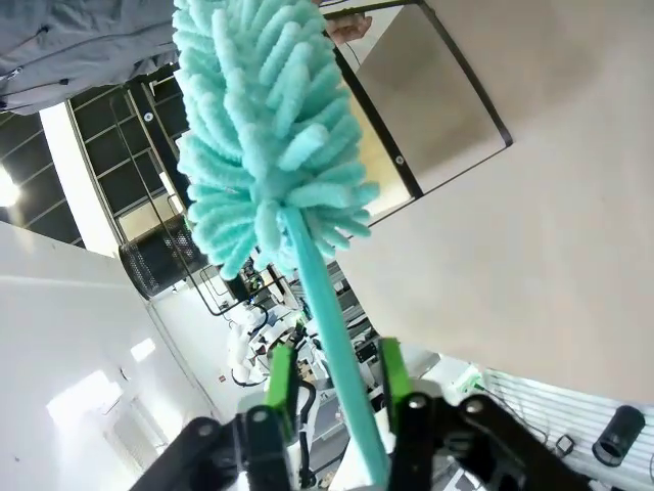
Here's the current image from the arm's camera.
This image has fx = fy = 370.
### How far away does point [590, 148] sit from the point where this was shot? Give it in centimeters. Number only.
28.4

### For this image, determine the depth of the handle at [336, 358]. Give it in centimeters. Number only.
11.8

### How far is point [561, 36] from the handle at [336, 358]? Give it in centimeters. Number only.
33.5

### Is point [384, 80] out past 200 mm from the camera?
yes

